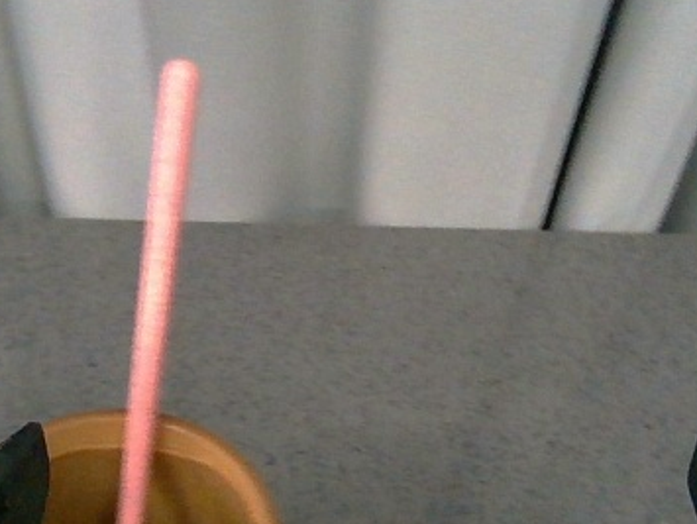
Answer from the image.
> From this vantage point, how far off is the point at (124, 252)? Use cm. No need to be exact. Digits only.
46
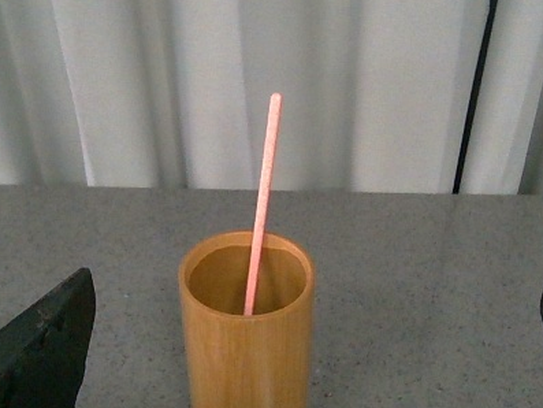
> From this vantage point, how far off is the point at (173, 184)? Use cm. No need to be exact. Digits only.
70
